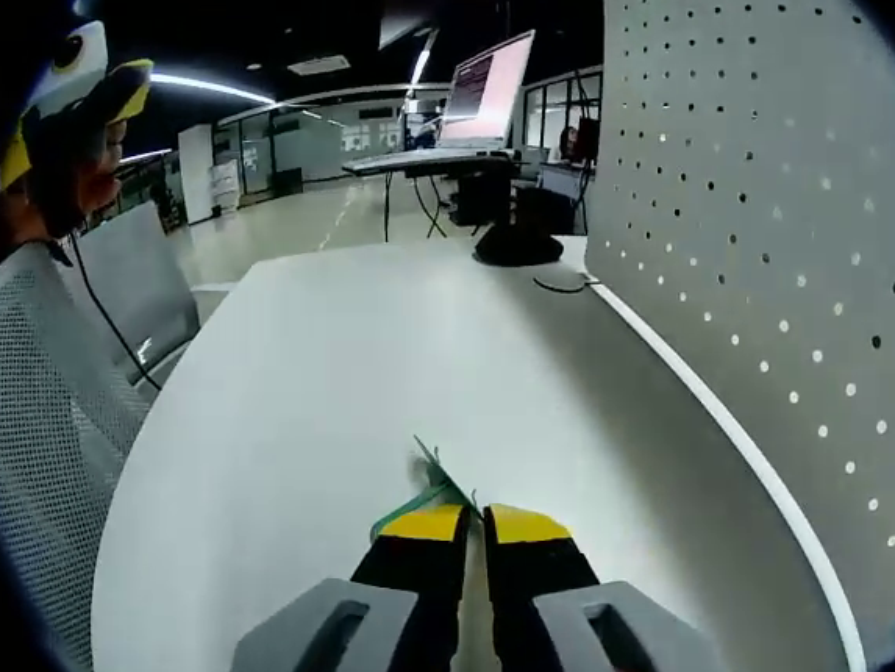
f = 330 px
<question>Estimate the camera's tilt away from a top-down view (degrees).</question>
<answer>57 degrees</answer>
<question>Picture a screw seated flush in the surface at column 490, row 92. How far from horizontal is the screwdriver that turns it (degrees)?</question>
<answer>13 degrees</answer>
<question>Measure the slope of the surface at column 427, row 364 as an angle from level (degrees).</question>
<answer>0 degrees</answer>
